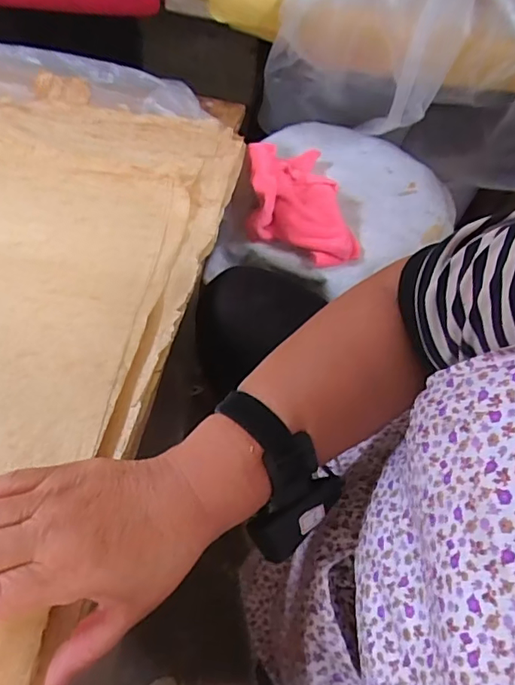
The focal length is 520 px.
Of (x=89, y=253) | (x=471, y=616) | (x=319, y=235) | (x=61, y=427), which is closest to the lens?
(x=471, y=616)

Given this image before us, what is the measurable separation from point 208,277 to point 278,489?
0.45 m

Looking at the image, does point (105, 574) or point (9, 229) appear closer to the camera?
point (105, 574)

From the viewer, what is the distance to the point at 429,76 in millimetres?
653

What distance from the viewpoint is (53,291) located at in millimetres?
478

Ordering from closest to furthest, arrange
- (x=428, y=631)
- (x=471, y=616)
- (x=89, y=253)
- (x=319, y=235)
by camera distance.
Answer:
(x=471, y=616) → (x=428, y=631) → (x=89, y=253) → (x=319, y=235)

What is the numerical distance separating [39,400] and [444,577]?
0.31 m

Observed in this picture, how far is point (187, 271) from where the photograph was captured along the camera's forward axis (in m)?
0.52

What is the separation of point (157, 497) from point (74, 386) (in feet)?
0.49

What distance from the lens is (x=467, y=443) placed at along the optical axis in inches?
10.41

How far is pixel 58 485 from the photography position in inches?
11.96

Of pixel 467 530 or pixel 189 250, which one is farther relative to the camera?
pixel 189 250

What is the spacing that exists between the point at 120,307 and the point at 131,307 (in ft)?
0.03

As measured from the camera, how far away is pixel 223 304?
0.51m

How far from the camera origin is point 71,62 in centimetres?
70.7

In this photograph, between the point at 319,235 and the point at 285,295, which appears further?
the point at 319,235

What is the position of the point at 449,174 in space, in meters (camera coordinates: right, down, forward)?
(0.297, -0.259, 0.803)

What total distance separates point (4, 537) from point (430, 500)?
228mm

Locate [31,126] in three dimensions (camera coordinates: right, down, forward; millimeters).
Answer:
(-277, -265, 632)

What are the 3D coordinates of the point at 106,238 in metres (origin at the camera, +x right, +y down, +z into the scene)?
(-0.155, -0.106, 0.529)

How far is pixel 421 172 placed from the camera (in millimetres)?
765

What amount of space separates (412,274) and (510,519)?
0.603 ft

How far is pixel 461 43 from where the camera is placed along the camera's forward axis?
63.2cm
